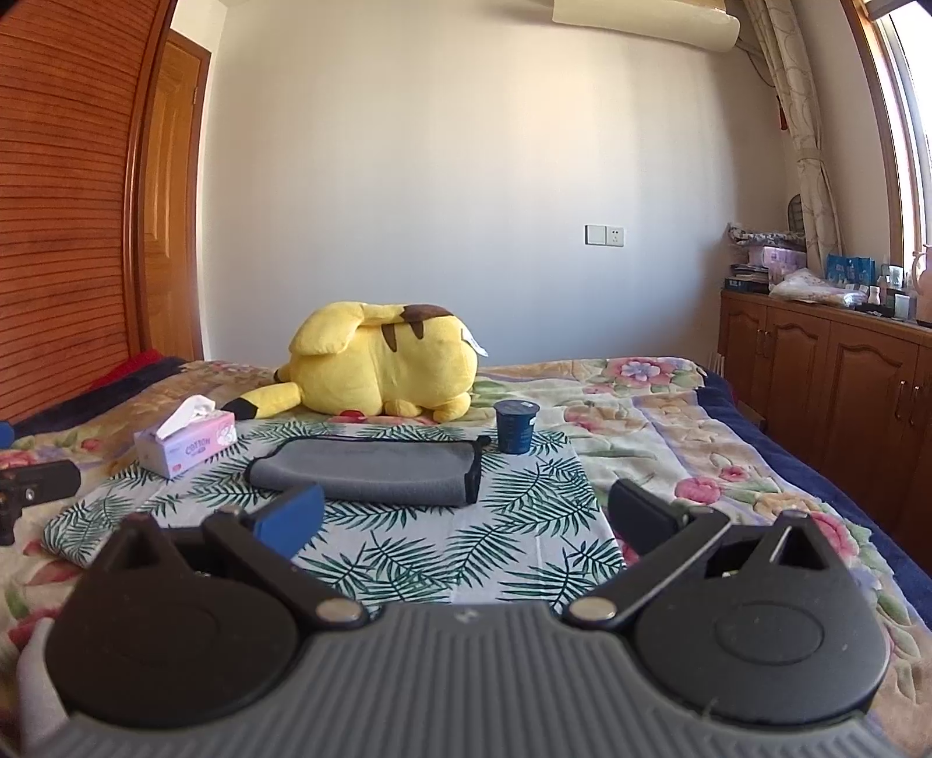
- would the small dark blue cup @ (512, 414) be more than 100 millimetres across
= Nope
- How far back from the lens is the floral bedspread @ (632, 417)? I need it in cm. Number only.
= 80.9
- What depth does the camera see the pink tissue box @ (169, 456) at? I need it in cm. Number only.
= 48.5
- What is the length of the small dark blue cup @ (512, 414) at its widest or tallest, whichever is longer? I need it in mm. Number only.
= 81
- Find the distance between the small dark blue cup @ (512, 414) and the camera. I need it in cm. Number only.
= 60.9
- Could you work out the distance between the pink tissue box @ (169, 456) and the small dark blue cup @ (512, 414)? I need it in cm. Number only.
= 49.4
